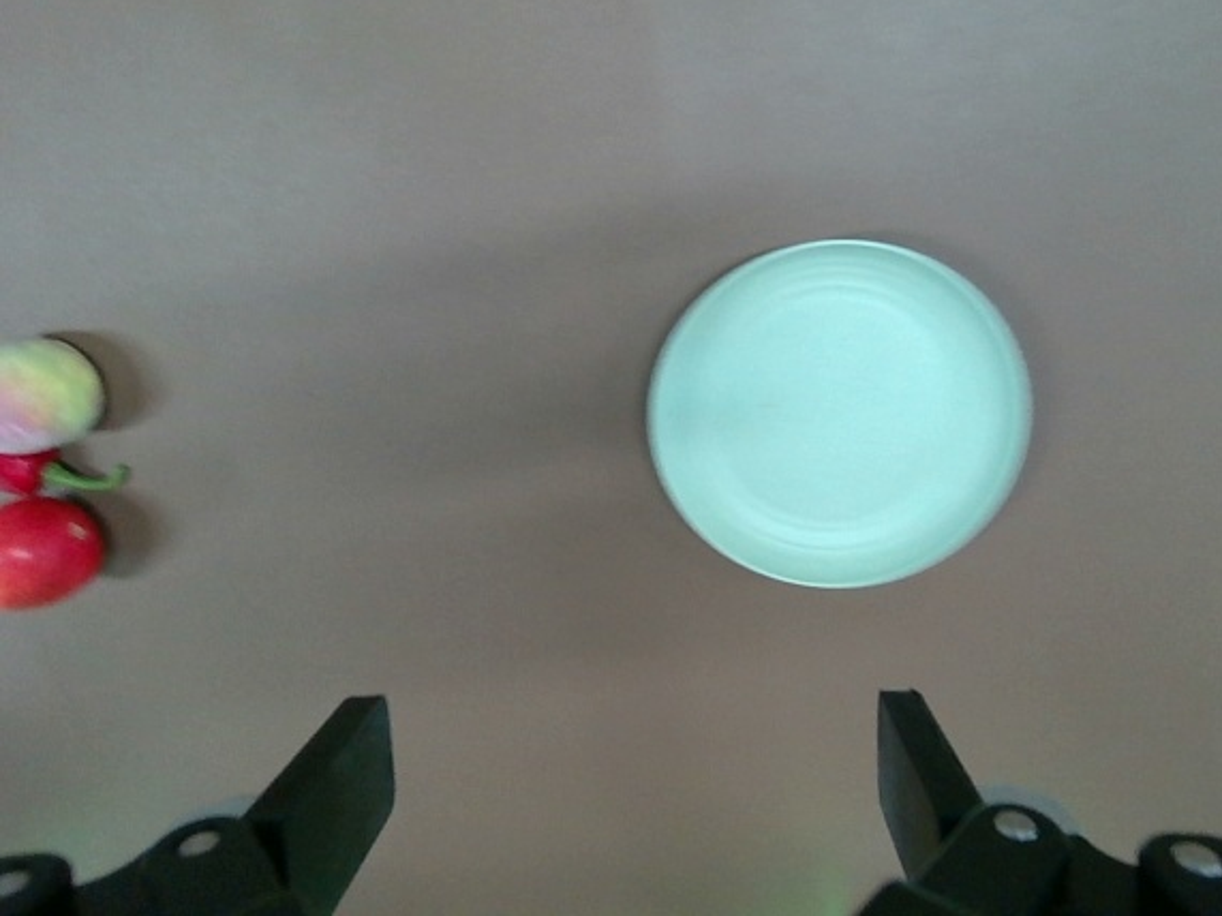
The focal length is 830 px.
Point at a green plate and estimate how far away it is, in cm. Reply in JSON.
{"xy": [839, 403], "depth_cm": 51.2}
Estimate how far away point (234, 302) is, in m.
0.54
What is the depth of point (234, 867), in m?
0.10
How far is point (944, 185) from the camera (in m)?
0.47
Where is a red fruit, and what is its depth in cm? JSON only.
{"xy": [50, 536], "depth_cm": 55.4}
